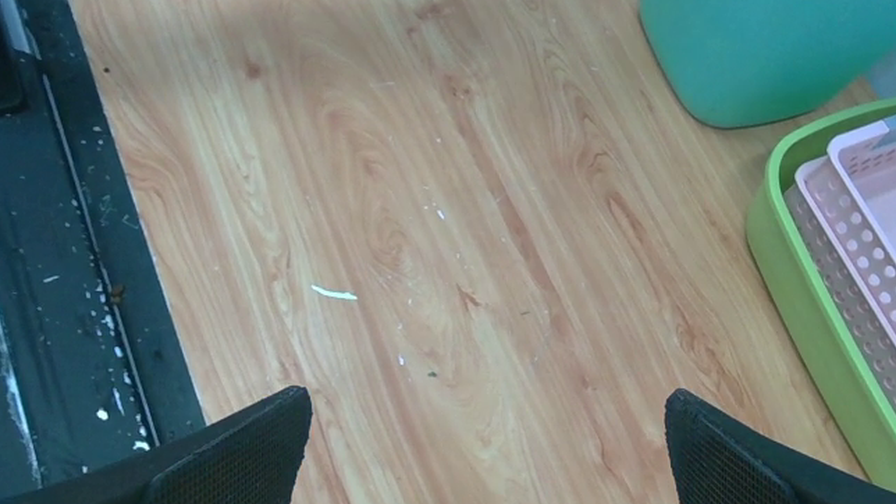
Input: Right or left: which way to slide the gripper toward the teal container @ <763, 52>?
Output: right
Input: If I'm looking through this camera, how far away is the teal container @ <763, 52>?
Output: 18.5 inches
